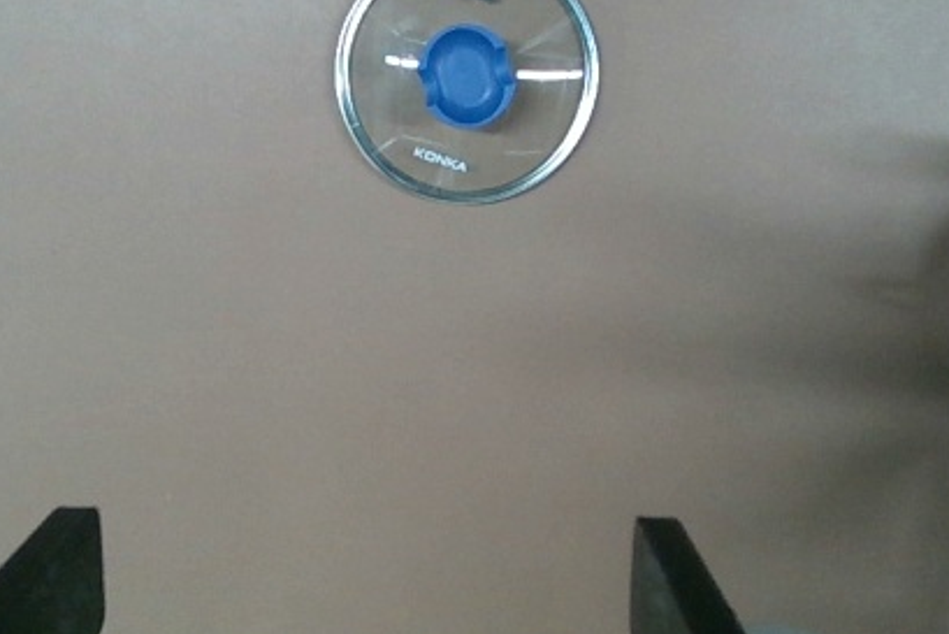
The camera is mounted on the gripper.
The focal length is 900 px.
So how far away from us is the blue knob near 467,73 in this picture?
54.5 centimeters.
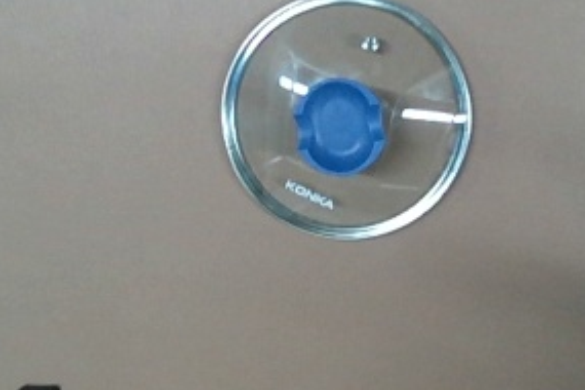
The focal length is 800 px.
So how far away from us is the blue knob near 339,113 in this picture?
50.2 centimeters.
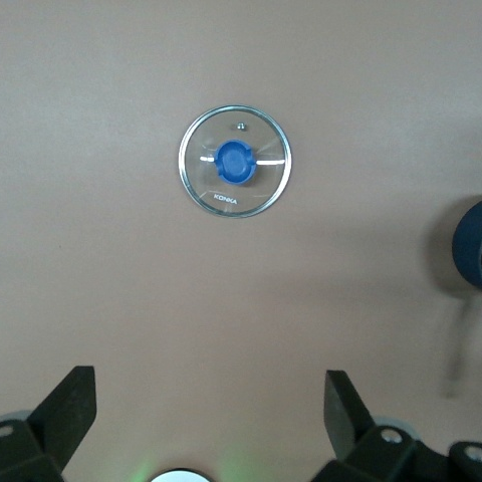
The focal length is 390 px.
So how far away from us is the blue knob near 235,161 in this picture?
55.0 centimeters.
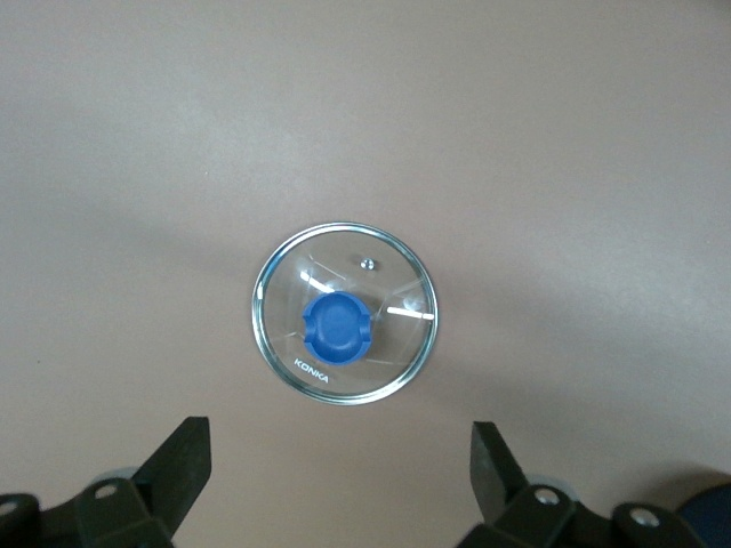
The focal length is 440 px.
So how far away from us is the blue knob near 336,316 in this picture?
36.1 centimeters.
